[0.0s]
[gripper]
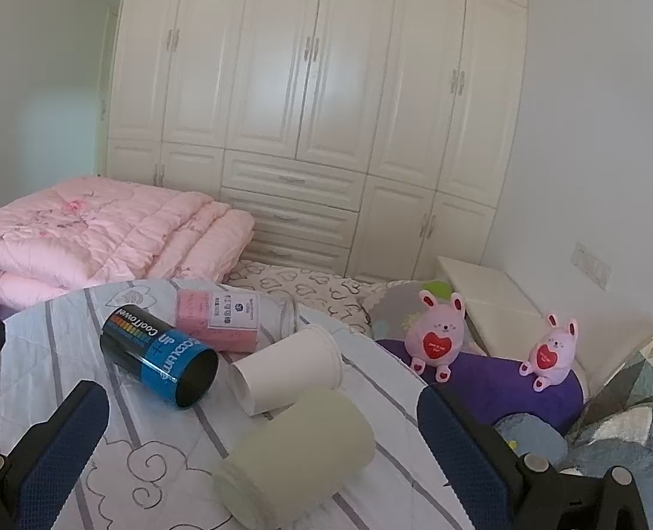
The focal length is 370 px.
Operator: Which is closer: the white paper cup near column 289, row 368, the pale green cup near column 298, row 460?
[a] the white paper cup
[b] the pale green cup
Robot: [b]
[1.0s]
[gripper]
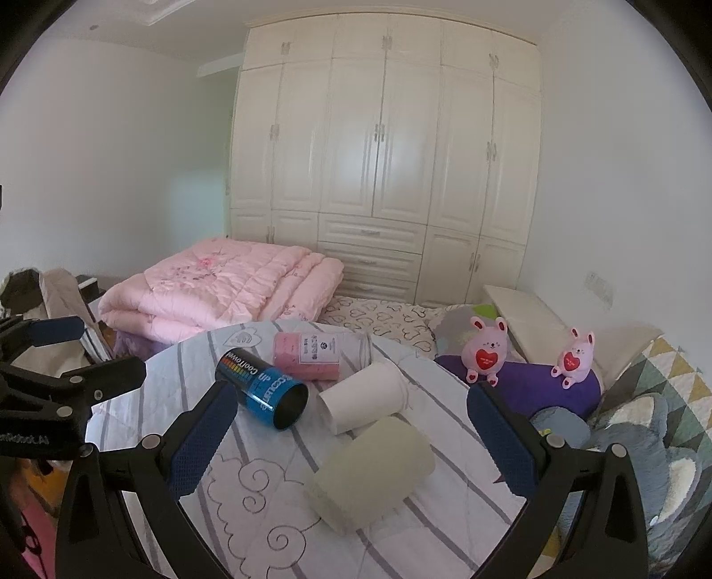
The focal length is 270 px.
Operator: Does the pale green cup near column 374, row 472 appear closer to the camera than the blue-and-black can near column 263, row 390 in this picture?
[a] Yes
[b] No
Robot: [a]
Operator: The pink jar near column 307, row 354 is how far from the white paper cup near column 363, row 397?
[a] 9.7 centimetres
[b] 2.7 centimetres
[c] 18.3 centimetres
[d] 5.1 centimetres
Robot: [a]
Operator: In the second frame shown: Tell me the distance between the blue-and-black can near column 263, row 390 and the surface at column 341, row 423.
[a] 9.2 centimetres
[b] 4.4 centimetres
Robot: [a]
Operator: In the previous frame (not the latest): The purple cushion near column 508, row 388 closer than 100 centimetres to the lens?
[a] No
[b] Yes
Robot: [b]
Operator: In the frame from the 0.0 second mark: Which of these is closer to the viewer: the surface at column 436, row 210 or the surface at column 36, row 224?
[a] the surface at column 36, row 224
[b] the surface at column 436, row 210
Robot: [a]
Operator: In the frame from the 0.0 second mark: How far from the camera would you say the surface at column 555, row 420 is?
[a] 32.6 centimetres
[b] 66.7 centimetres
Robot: [b]
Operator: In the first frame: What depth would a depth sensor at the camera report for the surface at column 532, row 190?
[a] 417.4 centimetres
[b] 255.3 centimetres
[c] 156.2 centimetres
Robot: [c]
